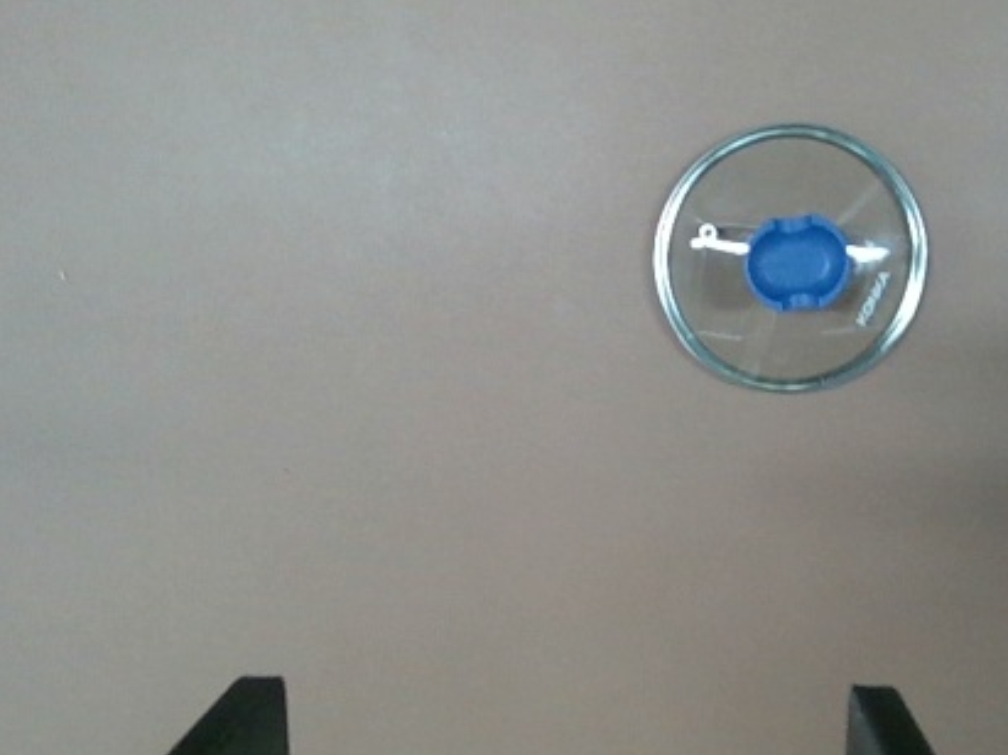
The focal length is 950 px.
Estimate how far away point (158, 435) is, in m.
0.674
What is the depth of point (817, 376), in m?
0.629
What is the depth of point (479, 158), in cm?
62.5
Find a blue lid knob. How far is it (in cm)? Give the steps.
Pixel: (798, 261)
Edges: (747, 269), (847, 258)
Span in the image = √((847 - 747)² + (269 - 258)²) = 101 px
Physical span ≈ 5.9 cm
Distance = focal length · physical span / span in the image = 950 · 5.9 / 101 = 55.5 cm
